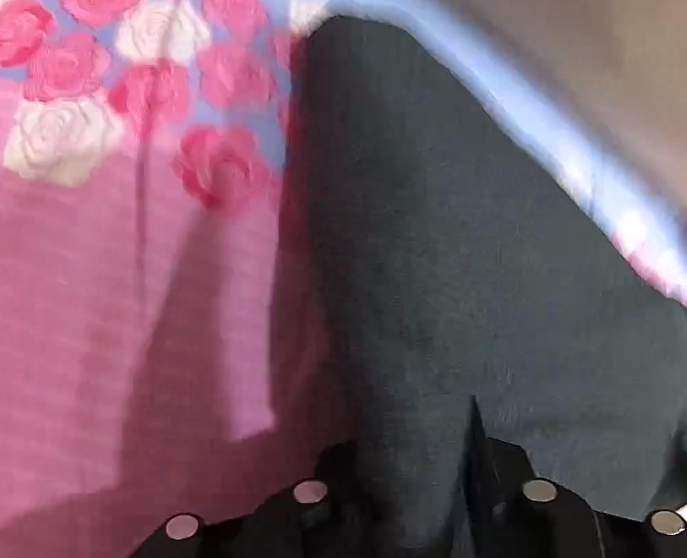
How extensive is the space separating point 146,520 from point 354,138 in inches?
4.69

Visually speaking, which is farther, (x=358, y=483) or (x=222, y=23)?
(x=222, y=23)

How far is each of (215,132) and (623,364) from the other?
0.20m

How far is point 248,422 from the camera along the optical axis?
0.330 feet

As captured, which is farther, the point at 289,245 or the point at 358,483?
the point at 289,245

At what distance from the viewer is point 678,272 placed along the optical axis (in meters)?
0.35

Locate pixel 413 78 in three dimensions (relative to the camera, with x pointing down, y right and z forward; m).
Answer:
(-0.077, 0.024, 0.147)

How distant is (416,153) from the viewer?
0.436 ft

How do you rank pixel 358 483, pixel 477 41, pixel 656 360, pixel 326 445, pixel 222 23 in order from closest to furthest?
1. pixel 358 483
2. pixel 326 445
3. pixel 222 23
4. pixel 656 360
5. pixel 477 41

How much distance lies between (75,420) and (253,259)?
6.4 cm

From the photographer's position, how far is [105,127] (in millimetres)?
101

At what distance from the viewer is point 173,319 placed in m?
0.10

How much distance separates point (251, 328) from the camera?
109 millimetres

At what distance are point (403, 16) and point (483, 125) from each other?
0.300ft

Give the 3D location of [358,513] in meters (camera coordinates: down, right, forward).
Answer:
(0.047, 0.001, 0.077)

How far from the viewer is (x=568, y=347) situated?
0.507 ft

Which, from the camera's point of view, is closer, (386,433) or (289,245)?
(386,433)

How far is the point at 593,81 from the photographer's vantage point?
22.5 cm

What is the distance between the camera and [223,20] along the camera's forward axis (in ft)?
0.44

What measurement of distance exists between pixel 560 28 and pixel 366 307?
215 mm

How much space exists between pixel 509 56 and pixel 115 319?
0.27 metres

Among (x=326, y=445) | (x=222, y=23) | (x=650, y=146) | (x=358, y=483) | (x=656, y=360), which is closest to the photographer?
(x=358, y=483)

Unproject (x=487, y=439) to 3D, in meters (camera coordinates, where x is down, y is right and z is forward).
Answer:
(0.040, 0.035, 0.094)
